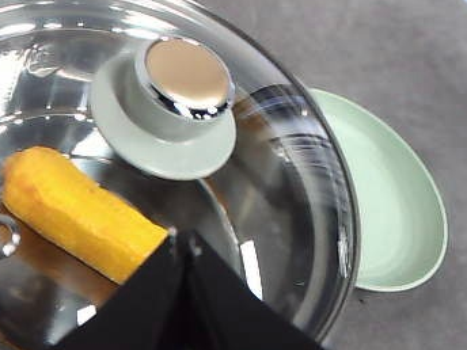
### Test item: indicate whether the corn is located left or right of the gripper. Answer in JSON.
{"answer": "left"}

